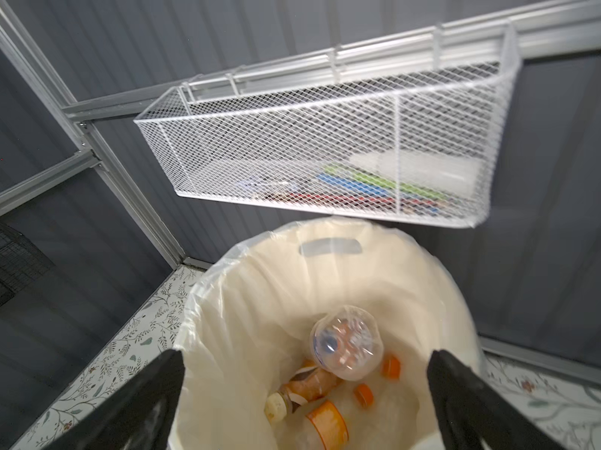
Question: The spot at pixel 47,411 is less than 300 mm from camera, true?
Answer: no

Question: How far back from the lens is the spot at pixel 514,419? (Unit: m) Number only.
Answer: 0.06

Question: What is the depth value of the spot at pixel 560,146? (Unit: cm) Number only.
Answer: 24

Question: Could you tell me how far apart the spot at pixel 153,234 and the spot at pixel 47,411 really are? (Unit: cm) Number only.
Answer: 44

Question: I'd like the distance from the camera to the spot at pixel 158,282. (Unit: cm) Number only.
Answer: 85

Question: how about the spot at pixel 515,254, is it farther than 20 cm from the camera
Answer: yes

